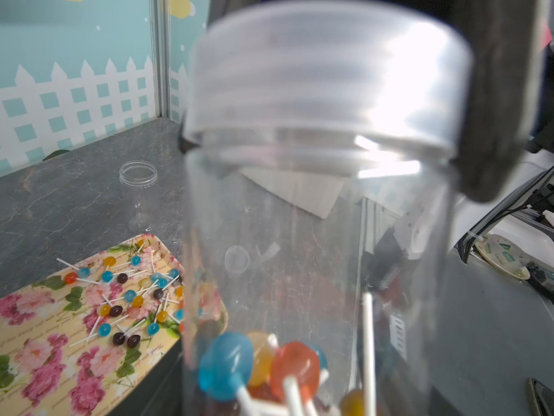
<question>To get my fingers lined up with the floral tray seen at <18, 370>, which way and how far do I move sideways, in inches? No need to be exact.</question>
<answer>10 in to the left, more or less.</answer>
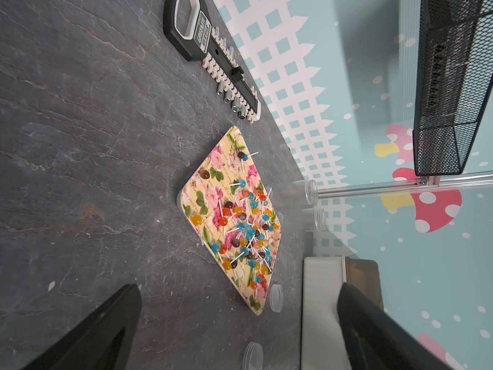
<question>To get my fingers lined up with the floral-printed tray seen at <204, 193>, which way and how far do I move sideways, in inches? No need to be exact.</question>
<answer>2 in to the left, more or less.</answer>
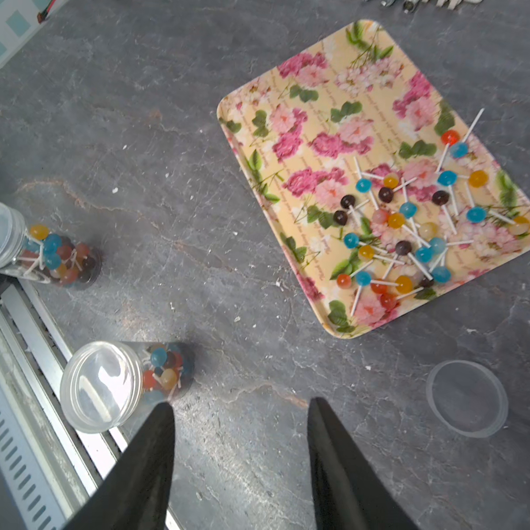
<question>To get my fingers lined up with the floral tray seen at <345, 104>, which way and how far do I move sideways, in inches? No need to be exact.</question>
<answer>5 in to the right, more or less.</answer>
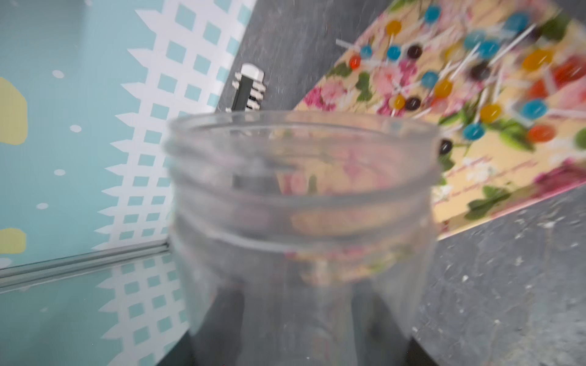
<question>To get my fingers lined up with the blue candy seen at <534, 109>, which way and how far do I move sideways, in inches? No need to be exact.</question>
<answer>7 in to the right, more or less.</answer>
